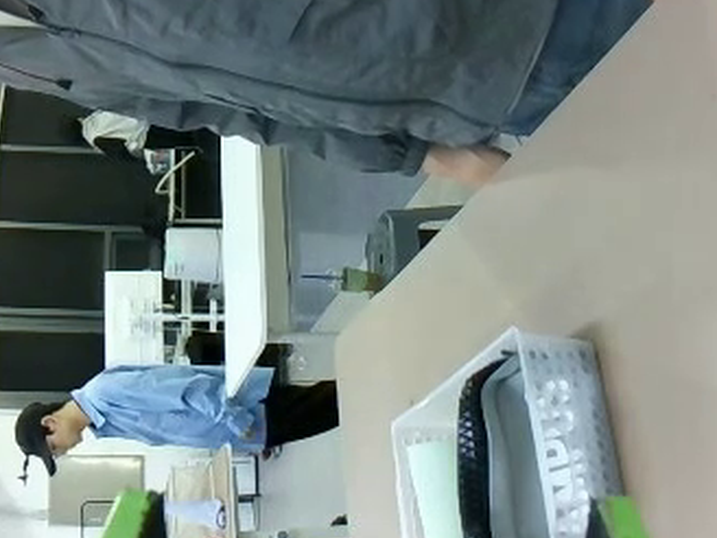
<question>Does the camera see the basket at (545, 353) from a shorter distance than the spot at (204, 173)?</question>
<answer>yes</answer>
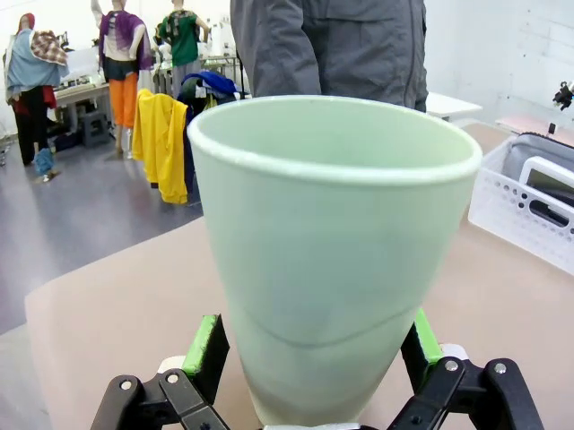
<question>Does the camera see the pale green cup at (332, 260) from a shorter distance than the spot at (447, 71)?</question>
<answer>yes</answer>
